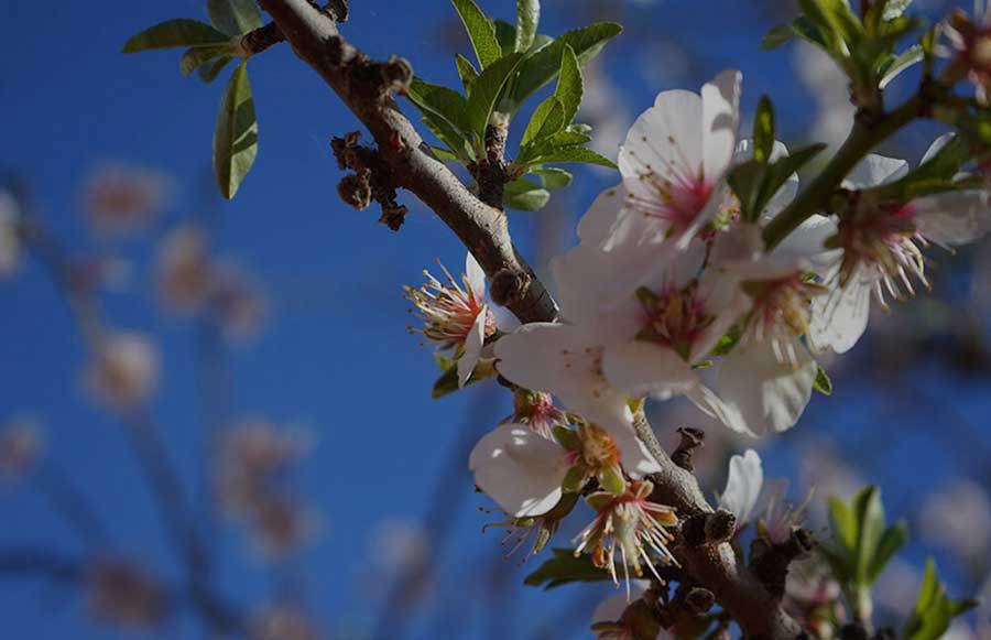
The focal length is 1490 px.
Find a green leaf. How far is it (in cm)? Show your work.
Location: (235, 133)
Endpoints: (229, 198), (242, 61)
Size in pixels = sqrt((242 - 229)^2 + (198 - 61)^2) = 138 px
Physical size ≈ 2.6 cm
Distance from the camera = focal length * physical size / size in pixels = 1490 * 2.6 / 138 = 28.1 cm
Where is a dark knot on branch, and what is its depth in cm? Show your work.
Location: (367, 180)
Endpoints: (339, 138), (399, 228)
Size in pixels = sqrt((399 - 339)^2 + (228 - 138)^2) = 108 px
Physical size ≈ 1.9 cm
Distance from the camera = focal length * physical size / size in pixels = 1490 * 1.9 / 108 = 26.2 cm
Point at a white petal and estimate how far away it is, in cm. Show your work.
Location: (563, 370)
Endpoints: (508, 335), (632, 419)
Size in pixels = sqrt((632 - 508)^2 + (419 - 335)^2) = 150 px
Physical size ≈ 2.4 cm
Distance from the camera = focal length * physical size / size in pixels = 1490 * 2.4 / 150 = 23.8 cm
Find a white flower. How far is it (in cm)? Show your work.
Location: (679, 160)
Endpoints: (640, 237), (728, 69)
Size in pixels = sqrt((728 - 640)^2 + (237 - 69)^2) = 190 px
Physical size ≈ 3.1 cm
Distance from the camera = focal length * physical size / size in pixels = 1490 * 3.1 / 190 = 24.3 cm
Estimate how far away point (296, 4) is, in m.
0.252
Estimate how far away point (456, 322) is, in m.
0.287
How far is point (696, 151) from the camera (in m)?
0.249
